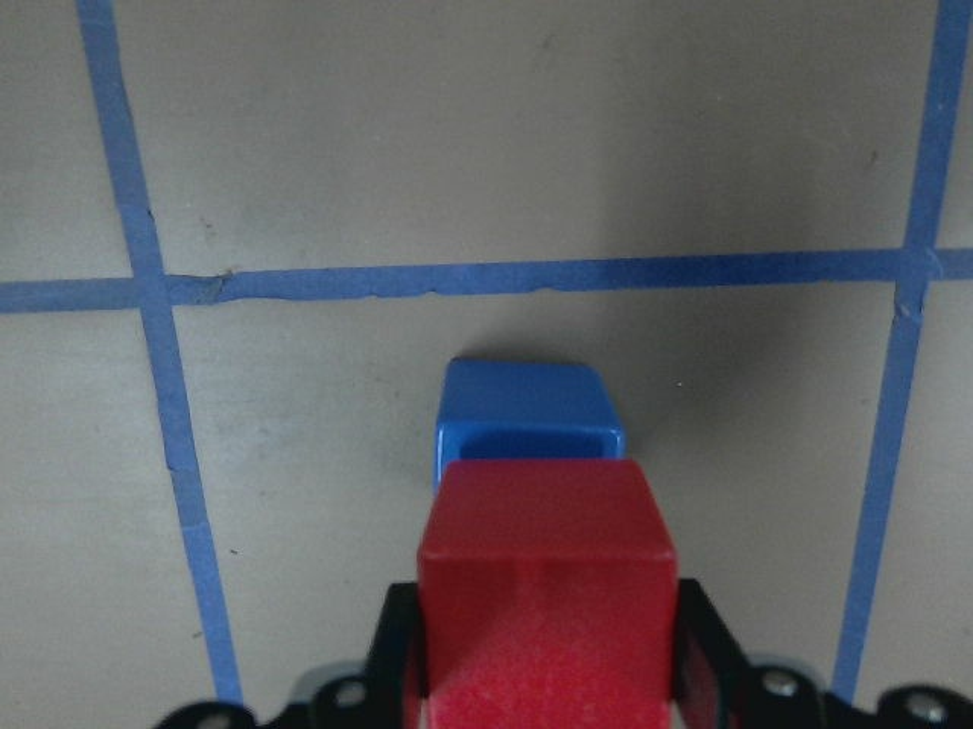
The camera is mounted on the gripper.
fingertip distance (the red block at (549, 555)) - 29 millimeters
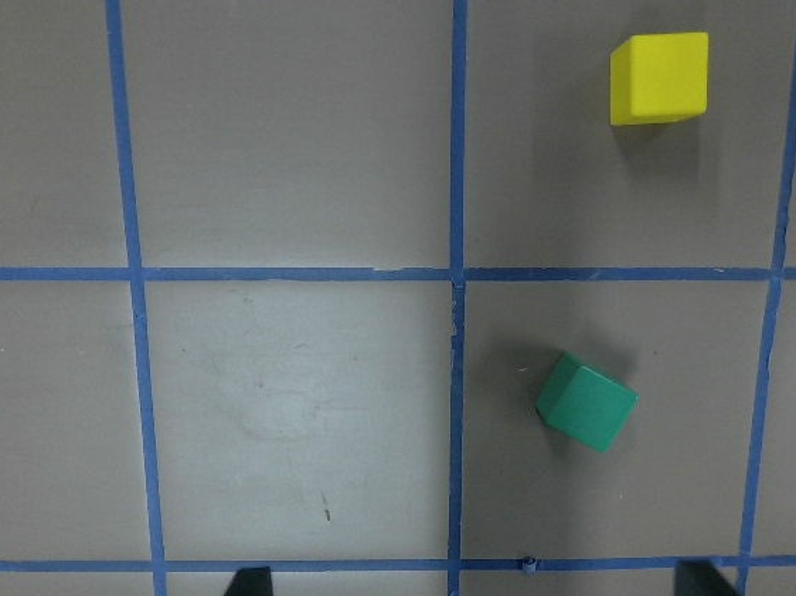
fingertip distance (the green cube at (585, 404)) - 316 millimeters
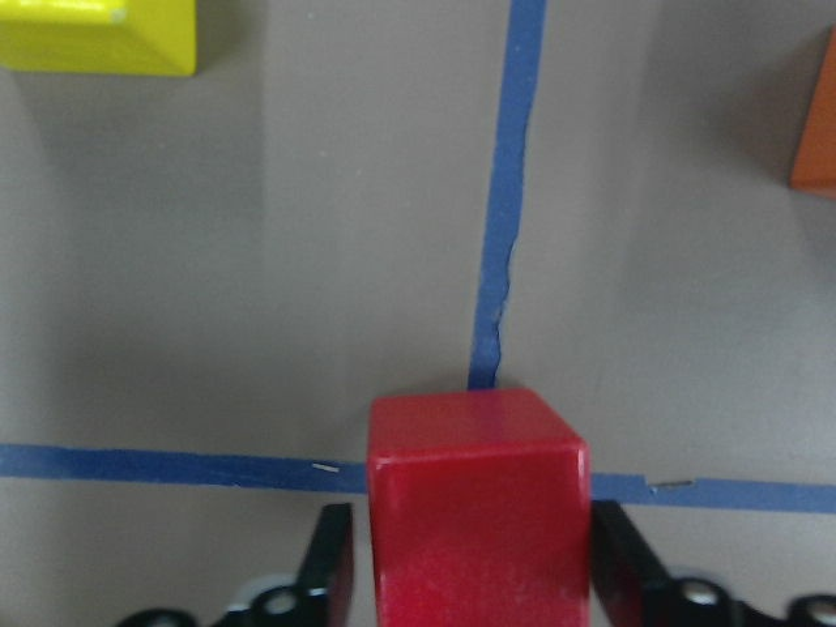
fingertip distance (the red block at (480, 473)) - 34 millimeters
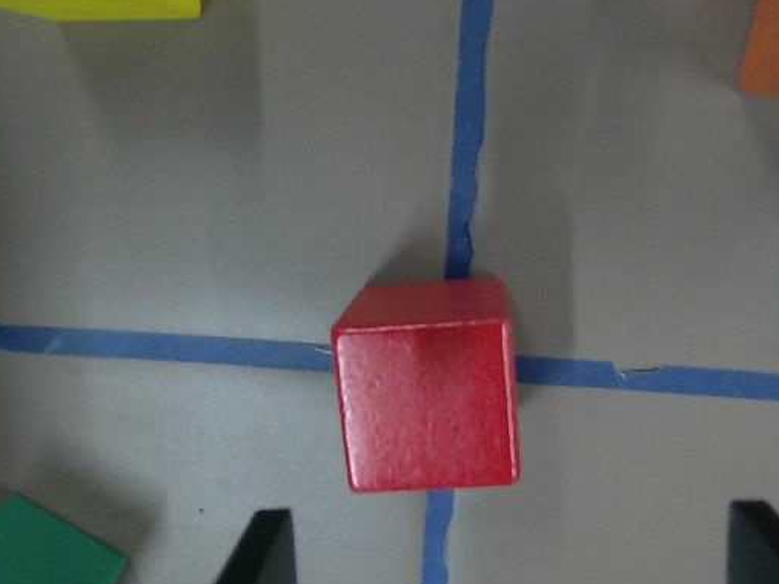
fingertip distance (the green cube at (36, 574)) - 174 millimeters
